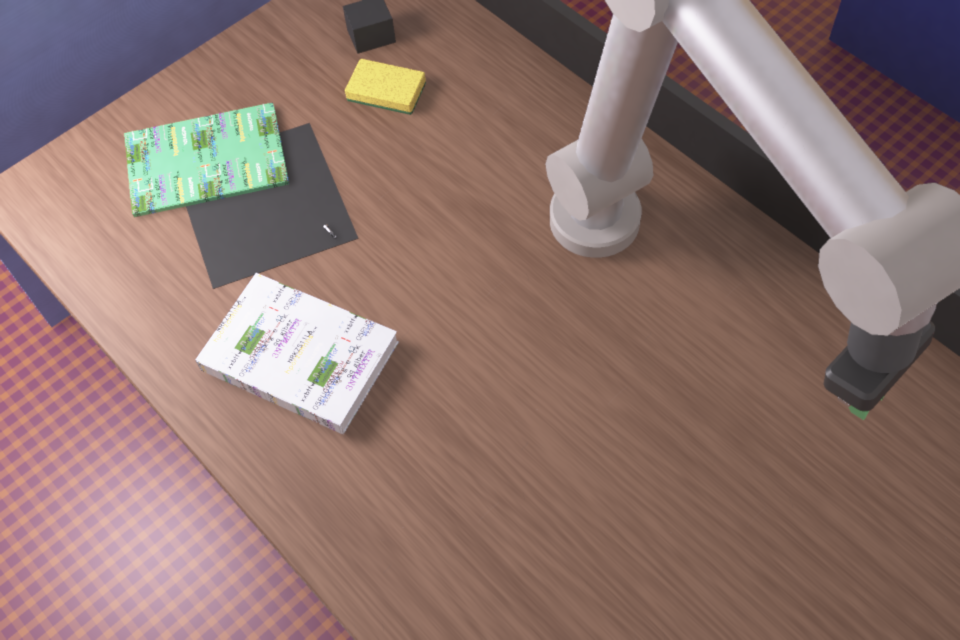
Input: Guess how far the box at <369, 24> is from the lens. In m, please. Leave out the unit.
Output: 1.82
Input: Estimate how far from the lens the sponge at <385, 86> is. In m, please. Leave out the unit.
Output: 1.79
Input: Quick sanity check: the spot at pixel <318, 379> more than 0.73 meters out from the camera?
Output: yes
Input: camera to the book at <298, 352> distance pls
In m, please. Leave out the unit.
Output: 1.54
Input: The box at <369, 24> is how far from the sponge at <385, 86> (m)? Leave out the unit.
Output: 0.12
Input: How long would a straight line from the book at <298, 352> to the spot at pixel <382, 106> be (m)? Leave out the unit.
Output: 0.48
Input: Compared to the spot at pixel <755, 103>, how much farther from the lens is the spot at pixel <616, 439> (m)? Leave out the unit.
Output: 0.41
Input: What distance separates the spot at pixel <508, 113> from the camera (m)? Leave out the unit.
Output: 1.79
